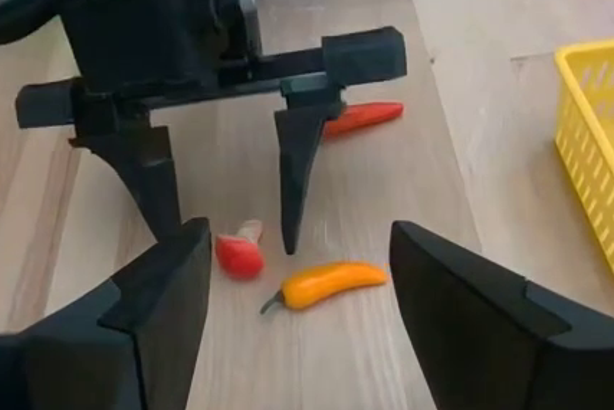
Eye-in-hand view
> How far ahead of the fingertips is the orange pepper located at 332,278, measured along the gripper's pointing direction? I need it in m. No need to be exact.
0.09
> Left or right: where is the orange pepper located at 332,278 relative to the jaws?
right
